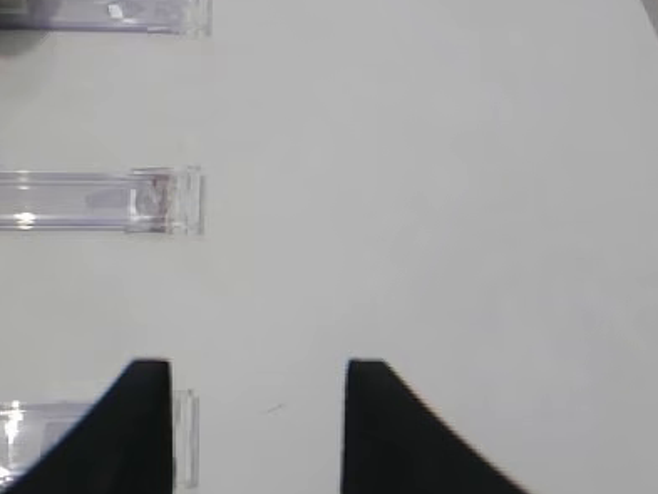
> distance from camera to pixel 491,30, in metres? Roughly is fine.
about 0.51 metres
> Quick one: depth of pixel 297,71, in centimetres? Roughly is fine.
about 47 centimetres
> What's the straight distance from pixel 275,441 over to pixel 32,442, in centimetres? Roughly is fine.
about 10 centimetres
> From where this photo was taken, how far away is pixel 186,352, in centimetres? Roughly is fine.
about 36 centimetres
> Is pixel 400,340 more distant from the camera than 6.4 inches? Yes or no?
yes
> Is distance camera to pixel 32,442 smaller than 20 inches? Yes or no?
yes
